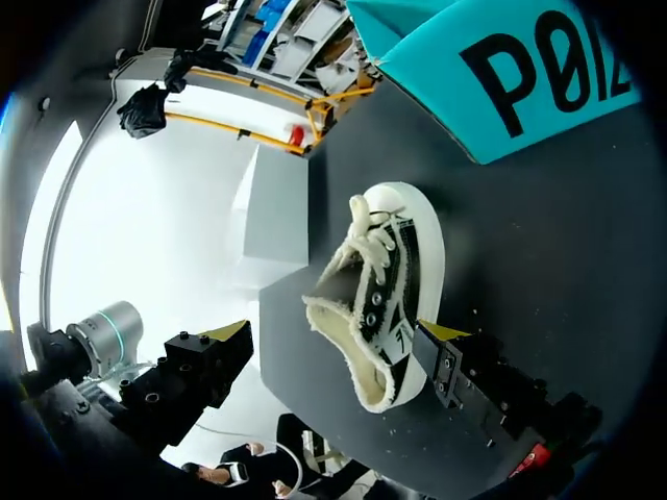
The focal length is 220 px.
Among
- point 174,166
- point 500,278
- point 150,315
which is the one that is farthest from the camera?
point 174,166

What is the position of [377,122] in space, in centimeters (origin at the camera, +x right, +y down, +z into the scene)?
(7.5, -21.6, 33.3)

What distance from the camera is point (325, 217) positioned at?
0.435m

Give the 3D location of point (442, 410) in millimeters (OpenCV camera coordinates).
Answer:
(115, 174, 165)

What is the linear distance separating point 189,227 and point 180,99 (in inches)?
51.83

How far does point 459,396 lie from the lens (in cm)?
5.6

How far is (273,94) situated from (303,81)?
1.464 ft

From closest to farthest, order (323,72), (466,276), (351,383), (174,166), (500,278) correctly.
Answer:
1. (500,278)
2. (466,276)
3. (351,383)
4. (174,166)
5. (323,72)

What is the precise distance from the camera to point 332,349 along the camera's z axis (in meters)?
0.347

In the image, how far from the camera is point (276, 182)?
1.575 ft

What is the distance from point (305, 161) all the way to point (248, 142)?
167.5 cm

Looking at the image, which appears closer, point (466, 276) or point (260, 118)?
point (466, 276)

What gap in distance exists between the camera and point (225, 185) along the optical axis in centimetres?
163.6

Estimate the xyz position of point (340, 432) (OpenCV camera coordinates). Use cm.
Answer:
(1.0, 32.8, 28.6)

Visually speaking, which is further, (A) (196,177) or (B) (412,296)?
(A) (196,177)

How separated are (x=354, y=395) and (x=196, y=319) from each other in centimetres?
145.6

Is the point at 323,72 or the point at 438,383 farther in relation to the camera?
the point at 323,72

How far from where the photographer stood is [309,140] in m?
2.220

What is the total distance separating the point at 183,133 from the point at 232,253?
65.32 inches

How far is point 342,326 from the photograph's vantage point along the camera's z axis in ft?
0.736

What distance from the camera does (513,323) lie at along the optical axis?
5.28 inches

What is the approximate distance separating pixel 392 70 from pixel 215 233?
1.708 meters

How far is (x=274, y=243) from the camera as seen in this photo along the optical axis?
43.5cm
